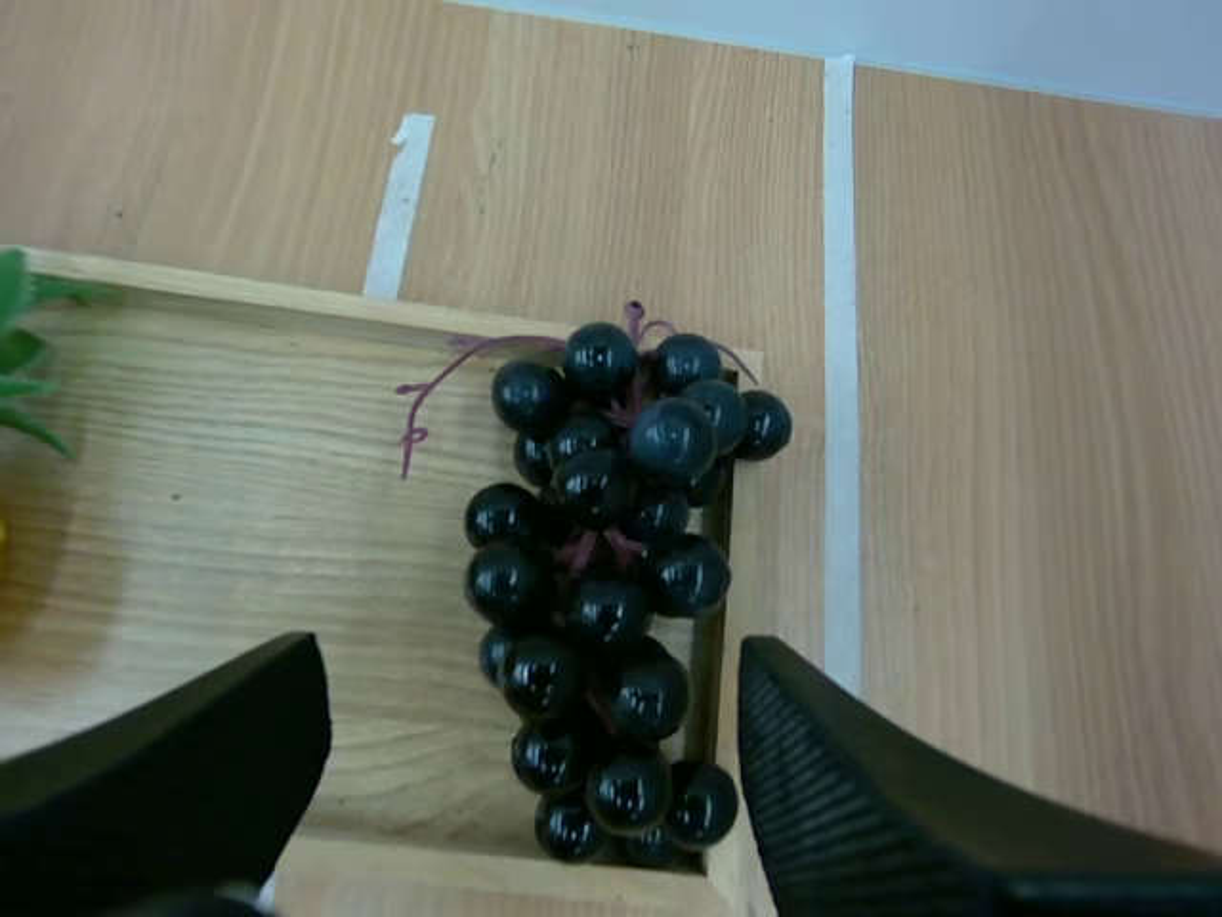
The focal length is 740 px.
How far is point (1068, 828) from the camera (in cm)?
6.0
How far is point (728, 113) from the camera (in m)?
0.292
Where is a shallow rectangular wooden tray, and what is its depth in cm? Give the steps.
Pixel: (231, 511)
Endpoints: (354, 880), (437, 309)
Size in the image = sqrt((437 - 354)^2 + (880 - 309)^2) = 577 px
True size: about 15.9 cm
Depth = focal length * true size / size in the image = 740 * 15.9 / 577 = 20.4 cm
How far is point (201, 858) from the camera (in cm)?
8.3
